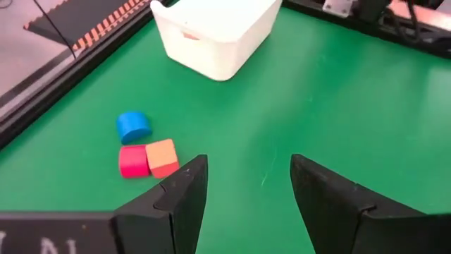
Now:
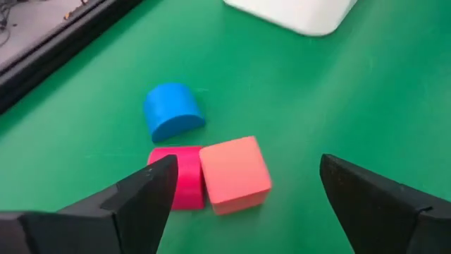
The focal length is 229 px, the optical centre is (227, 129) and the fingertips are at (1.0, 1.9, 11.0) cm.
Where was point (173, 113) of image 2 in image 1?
[132, 128]
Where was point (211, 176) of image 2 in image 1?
[150, 158]
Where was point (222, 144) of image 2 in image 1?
[155, 143]
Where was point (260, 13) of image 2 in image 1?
[189, 66]
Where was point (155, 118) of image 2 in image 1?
[122, 130]
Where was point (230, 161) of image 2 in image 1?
[159, 151]
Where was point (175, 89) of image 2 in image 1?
[134, 115]
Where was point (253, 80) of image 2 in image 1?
[182, 108]
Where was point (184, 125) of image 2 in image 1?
[139, 134]
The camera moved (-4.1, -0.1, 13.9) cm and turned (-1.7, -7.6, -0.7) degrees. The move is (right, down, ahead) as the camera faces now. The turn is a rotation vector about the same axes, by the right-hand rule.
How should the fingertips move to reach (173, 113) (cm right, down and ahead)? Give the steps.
In image 1: (132, 128)
Lens distortion: small
With the camera's turn undone = (132, 128) rotated by (1.7, 7.6, 0.7) degrees = (166, 120)
Parallax in x = 166 - 173 = -7 px, too small to triangulate
Estimated depth: about 14.1 cm
Right of the camera = (x - centre x) * depth / focal length = (173 - 227) * 14.1 / 229 = -3.3 cm
Down from the camera = (y - centre y) * depth / focal length = (113 - 129) * 14.1 / 229 = -1.0 cm
From the fingertips = (right, down, depth) - fingertips = (-3.3, -1.0, 14.1) - (1.0, 1.9, 11.0) = (-4.3, -2.9, 3.1) cm
Between the fingers? no
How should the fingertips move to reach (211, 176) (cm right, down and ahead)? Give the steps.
In image 1: (150, 158)
Lens distortion: small
With the camera's turn undone = (150, 158) rotated by (1.7, 7.6, 0.7) degrees = (182, 150)
Parallax in x = 182 - 211 = -29 px
Pixels from centre = 182 - 227 = -45 px
Depth = (focal length * move right - pixels from centre * move ahead) / parallax = (229 * (-4.1) - (-45) * 13.9) / (-29) = (-938.9 - (-625.5)) / (-29) = -313.4 / (-29) = 10.8 cm
Right of the camera = (x - centre x) * depth / focal length = (211 - 227) * 10.8 / 229 = -0.8 cm
Down from the camera = (y - centre y) * depth / focal length = (176 - 129) * 10.8 / 229 = 2.2 cm
From the fingertips = (right, down, depth) - fingertips = (-0.8, 2.2, 10.8) - (1.0, 1.9, 11.0) = (-1.8, 0.3, -0.2) cm
Between the fingers? yes
